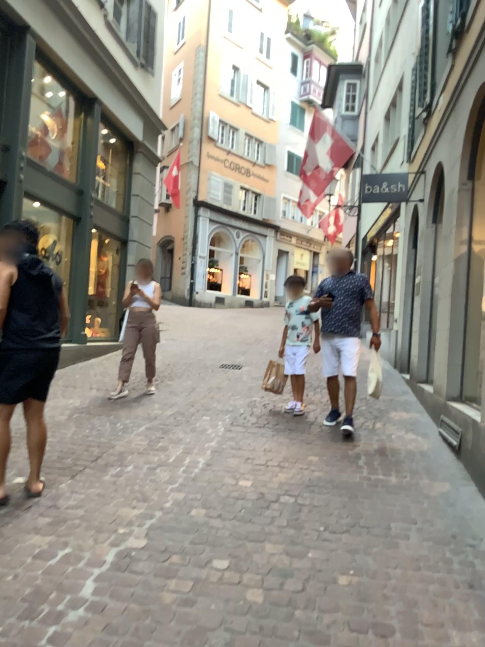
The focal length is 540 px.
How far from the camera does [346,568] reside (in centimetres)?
246

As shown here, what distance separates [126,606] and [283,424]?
9.29 ft

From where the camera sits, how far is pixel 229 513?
302 cm

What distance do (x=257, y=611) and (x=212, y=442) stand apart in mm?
2139

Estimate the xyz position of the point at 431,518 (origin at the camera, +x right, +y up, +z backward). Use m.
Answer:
(1.08, -1.15, -3.05)

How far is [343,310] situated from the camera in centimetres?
490

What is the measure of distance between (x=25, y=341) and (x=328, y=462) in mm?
2247

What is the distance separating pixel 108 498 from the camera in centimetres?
314

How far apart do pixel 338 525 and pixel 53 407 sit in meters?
3.09

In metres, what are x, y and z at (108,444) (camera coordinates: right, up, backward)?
(-1.01, -0.97, -4.06)

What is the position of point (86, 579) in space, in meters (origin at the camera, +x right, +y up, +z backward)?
(-0.67, -1.13, -2.31)

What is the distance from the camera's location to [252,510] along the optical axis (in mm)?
3064

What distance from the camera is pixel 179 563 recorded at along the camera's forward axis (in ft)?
8.06

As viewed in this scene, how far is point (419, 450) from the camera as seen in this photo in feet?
13.9

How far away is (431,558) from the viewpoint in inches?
102

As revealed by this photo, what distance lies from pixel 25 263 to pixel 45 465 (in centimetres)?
141

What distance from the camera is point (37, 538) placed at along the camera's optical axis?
2.64 metres
